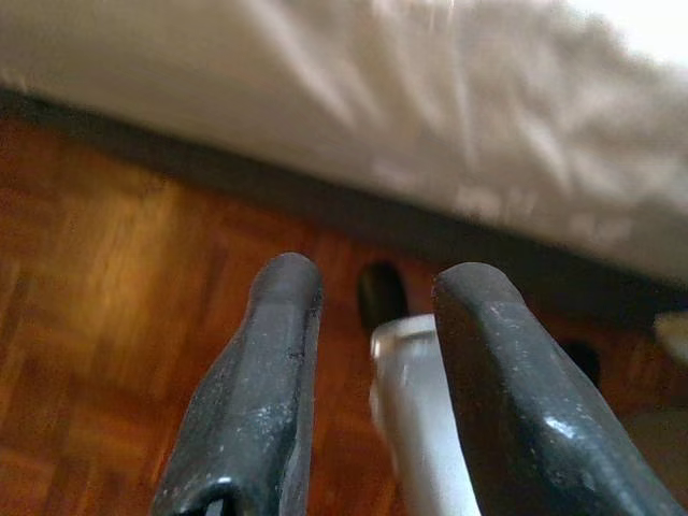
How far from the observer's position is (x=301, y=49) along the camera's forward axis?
244 millimetres

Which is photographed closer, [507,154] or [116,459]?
[507,154]

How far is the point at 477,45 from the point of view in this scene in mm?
227

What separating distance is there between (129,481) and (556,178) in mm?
742

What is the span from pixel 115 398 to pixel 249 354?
2.402ft

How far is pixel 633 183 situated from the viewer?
0.249m

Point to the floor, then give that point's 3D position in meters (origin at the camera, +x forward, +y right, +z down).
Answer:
(98, 280), at (0.671, -0.396, 0.036)

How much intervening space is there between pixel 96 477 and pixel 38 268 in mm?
344

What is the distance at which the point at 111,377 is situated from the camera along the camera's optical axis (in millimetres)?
670

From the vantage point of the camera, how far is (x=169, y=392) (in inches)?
26.37

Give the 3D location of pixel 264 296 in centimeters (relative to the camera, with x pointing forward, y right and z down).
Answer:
(7.9, -1.6, 0.7)

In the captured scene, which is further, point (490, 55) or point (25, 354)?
point (25, 354)

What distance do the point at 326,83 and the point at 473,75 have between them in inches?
3.29

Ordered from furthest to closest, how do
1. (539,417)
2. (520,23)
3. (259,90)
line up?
(259,90) → (520,23) → (539,417)

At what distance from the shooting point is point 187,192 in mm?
667

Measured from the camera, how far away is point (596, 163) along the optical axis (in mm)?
248

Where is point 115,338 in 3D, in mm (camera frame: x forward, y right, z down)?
(671, -368, 127)

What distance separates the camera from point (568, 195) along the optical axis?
263 millimetres
